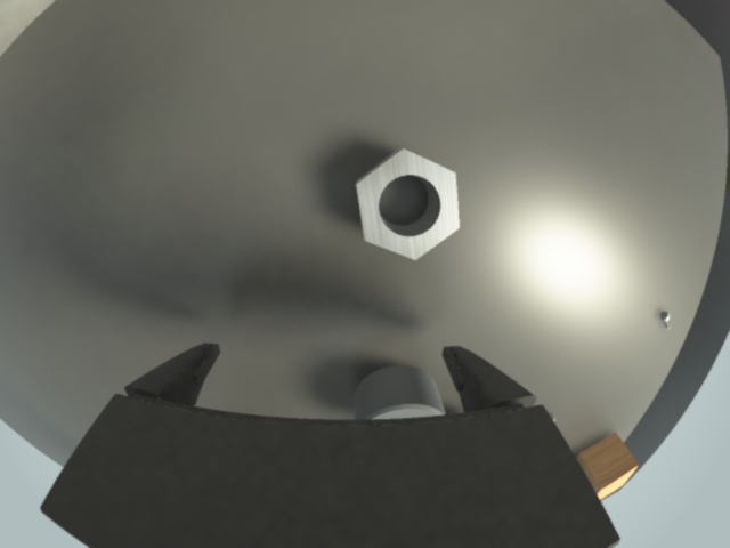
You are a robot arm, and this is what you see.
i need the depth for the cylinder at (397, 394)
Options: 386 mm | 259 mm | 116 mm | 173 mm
116 mm
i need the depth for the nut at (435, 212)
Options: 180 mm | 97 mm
97 mm
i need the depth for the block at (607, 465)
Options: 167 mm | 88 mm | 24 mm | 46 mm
167 mm
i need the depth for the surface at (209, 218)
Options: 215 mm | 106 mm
106 mm
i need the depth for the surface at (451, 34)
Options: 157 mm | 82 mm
82 mm
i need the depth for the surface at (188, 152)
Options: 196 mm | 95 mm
95 mm
